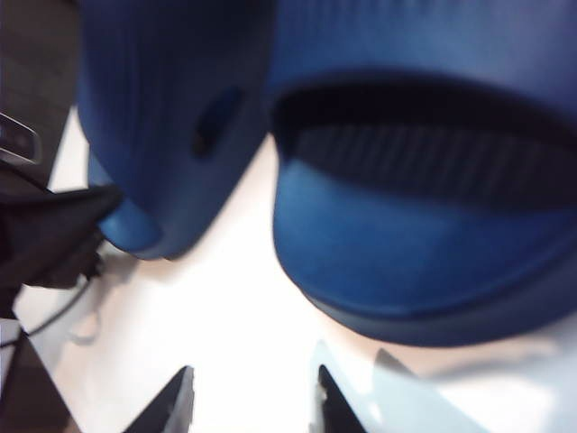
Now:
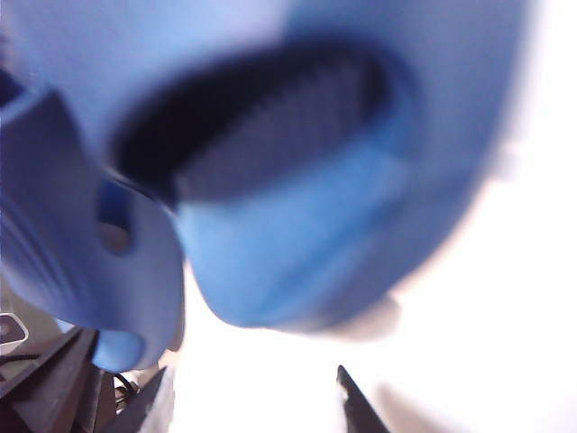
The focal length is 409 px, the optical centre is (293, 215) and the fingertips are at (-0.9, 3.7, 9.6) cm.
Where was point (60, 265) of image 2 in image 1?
[138, 126]
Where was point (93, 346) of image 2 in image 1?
[107, 212]
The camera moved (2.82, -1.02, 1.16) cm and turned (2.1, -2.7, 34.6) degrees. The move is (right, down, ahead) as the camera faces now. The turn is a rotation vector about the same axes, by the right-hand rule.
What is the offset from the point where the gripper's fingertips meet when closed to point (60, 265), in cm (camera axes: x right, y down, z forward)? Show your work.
In image 1: (138, 126)
Lens distortion: small
Without the rotation = (138, 126) rotated by (-2.1, 2.7, -34.6) degrees = (141, 238)
Shift in x = 141 - 60 = 81 px
Pixels from centre = 141 - 293 = -152 px
Depth = (focal length * move right - pixels from centre * move ahead) / shift = (409 * 2.82 - (-152) * 1.16) / 81 = (1153.38 - (-176.32)) / 81 = 1329.7 / 81 = 16.4 cm
Right of the camera = (x - centre x) * depth / focal length = (60 - 293) * 16.4 / 409 = -9.3 cm
Down from the camera = (y - centre y) * depth / focal length = (265 - 215) * 16.4 / 409 = 2.0 cm
From the fingertips = (right, down, depth) - fingertips = (-9.3, 2.0, 16.4) - (-0.9, 3.7, 9.6) = (-8.4, -1.7, 6.8) cm
Between the fingers? no
